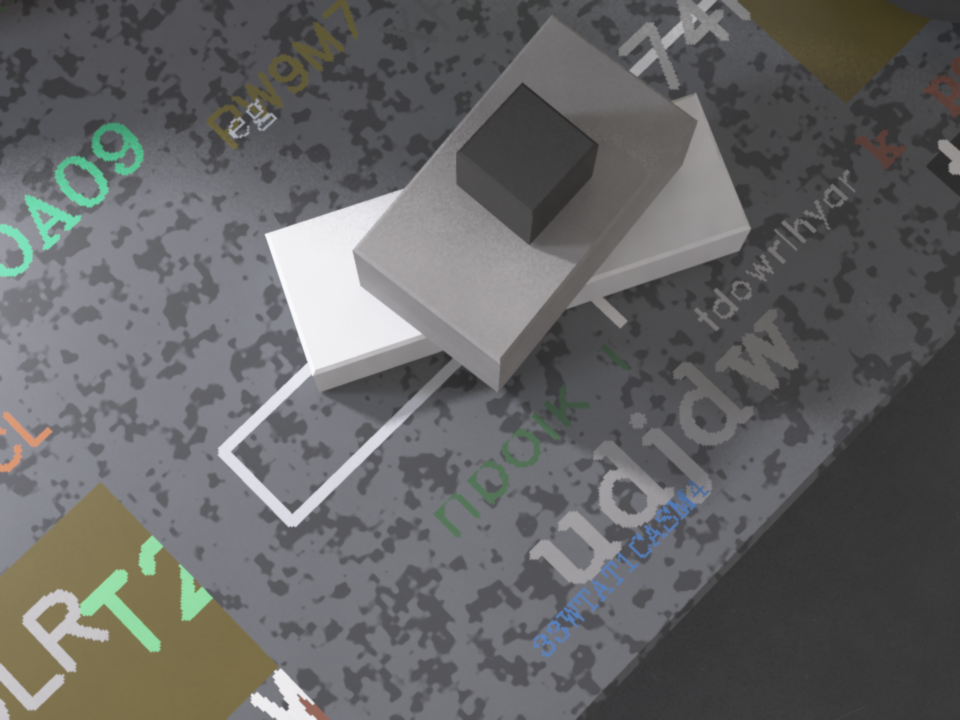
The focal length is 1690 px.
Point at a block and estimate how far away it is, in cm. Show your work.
Position in the image: (484, 261)
Edges: (418, 330), (628, 70)
Size in pixels = √((628 - 418)² + (330 - 70)²) = 334 px
Physical size ≈ 8.4 cm
Depth = focal length · physical size / size in pixels = 1690 · 8.4 / 334 = 42.5 cm
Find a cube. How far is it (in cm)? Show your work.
Position in the image: (525, 163)
Edges: (486, 209), (564, 117)
Size in pixels = √((564 - 486)² + (209 - 117)²) = 121 px
Physical size ≈ 3.0 cm
Depth = focal length · physical size / size in pixels = 1690 · 3.0 / 121 = 41.9 cm
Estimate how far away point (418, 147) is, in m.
0.48
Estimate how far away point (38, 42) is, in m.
0.48
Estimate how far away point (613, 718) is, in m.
1.30
